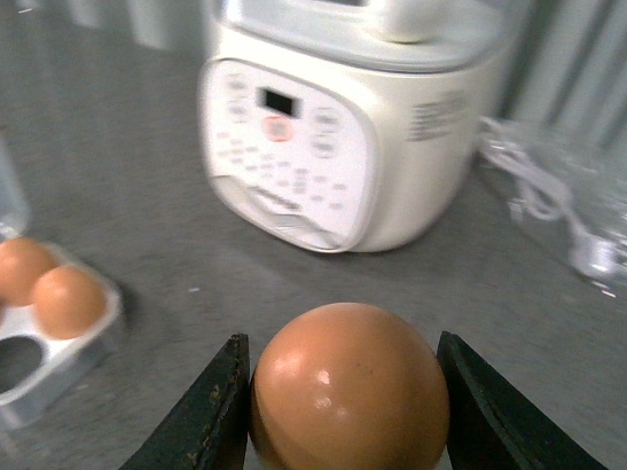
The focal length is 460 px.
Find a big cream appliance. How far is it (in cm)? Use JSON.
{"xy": [347, 79], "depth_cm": 26.7}
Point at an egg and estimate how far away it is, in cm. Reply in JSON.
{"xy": [350, 417], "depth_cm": 7.8}
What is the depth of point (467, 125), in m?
0.31
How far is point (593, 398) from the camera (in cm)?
29.8
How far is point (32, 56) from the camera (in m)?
0.66
